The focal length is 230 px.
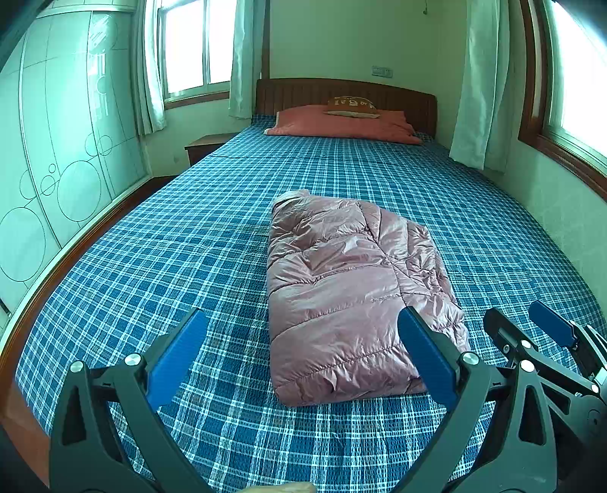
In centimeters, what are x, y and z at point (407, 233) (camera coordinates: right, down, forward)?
(17.0, -2.3, 34.9)

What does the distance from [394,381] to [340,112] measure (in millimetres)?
1448

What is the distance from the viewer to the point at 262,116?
152.1 centimetres

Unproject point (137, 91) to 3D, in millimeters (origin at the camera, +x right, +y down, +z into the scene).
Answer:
(-1389, -1319, 1271)

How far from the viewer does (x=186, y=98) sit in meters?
1.436

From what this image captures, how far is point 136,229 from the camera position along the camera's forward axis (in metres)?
0.482

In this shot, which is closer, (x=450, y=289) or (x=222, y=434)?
(x=222, y=434)

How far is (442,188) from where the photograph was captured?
69.2 cm

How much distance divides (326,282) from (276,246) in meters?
0.112

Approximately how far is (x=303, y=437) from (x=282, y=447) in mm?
26

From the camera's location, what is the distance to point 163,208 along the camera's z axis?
1.831 ft

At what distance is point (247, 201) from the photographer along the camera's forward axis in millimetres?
582

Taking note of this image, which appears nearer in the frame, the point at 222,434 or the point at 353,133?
the point at 222,434

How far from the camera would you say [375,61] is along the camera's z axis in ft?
4.038

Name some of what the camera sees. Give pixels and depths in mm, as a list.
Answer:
- slippery puffer jacket (349, 292): 256 mm
- bed (152, 266): 388 mm

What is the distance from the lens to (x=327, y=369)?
0.191m

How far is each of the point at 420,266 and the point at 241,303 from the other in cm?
27.1

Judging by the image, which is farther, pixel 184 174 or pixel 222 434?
pixel 184 174
